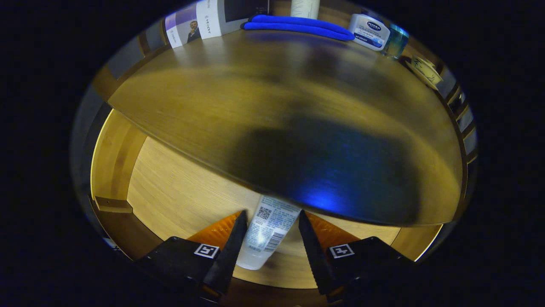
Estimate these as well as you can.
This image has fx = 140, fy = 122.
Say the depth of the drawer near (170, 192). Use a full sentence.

From the viewpoint of this photo, the drawer near (170, 192) is 0.144 m away.

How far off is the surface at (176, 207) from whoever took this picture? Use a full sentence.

The depth at the surface at (176, 207) is 0.139 m.

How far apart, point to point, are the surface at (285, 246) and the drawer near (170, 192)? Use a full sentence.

The direct distance between the surface at (285, 246) and the drawer near (170, 192) works out to 0.168 m.

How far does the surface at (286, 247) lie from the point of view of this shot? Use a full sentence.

The camera is separated from the surface at (286, 247) by 0.131 m.

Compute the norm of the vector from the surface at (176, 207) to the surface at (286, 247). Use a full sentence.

As the crow flies, the surface at (176, 207) to the surface at (286, 247) is 0.150 m.

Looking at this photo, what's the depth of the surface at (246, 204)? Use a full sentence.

The z-distance from the camera to the surface at (246, 204) is 0.142 m.

